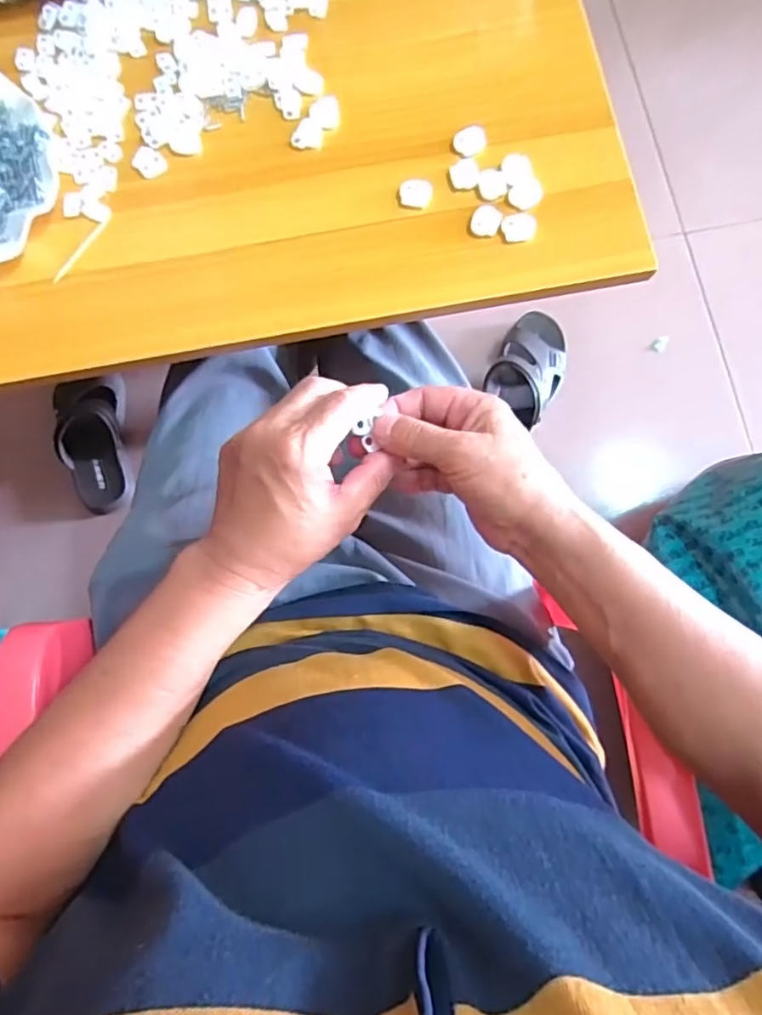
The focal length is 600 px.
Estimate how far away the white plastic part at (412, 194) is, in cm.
44.2
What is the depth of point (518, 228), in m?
0.430
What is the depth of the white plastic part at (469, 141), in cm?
44.9
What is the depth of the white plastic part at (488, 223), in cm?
43.7
